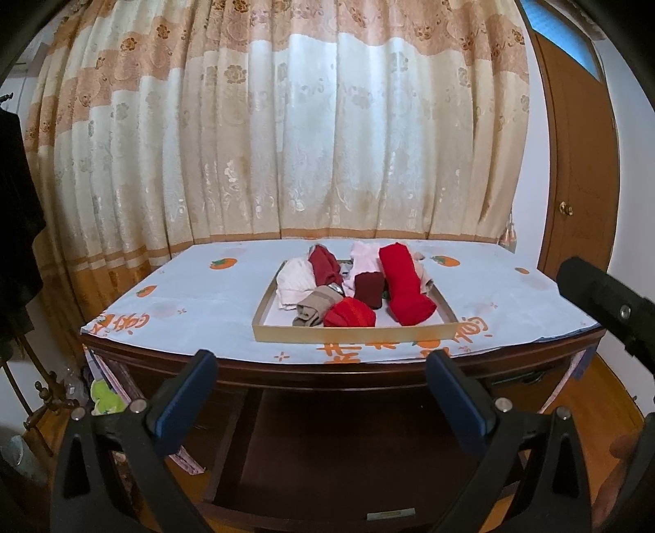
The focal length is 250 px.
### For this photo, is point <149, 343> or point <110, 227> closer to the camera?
point <149, 343>

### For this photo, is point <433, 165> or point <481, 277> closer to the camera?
point <481, 277>

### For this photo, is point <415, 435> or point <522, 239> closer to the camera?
point <415, 435>

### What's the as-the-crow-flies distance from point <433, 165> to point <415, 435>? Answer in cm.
74.3 centimeters

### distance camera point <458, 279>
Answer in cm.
51.9 centimeters

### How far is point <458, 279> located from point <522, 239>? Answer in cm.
61.5 centimeters

